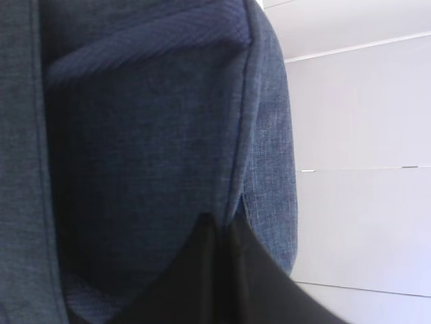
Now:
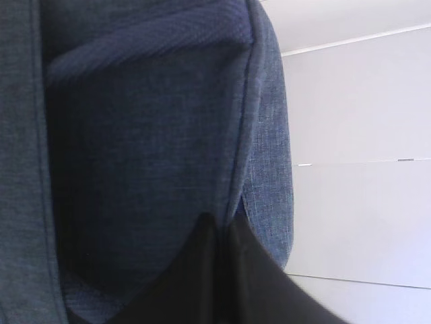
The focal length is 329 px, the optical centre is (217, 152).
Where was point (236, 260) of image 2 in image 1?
on the gripper
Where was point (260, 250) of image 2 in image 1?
on the gripper
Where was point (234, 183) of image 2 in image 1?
moved
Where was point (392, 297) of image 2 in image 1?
[397, 305]
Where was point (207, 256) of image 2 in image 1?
on the gripper
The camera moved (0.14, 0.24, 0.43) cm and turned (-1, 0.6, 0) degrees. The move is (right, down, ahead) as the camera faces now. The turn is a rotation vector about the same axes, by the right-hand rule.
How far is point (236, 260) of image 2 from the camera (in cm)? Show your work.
In image 1: it moves with the camera, so can't triangulate
Depth ≈ 8.8 cm
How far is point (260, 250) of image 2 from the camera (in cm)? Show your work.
In image 1: it moves with the camera, so can't triangulate
Depth ≈ 9.2 cm
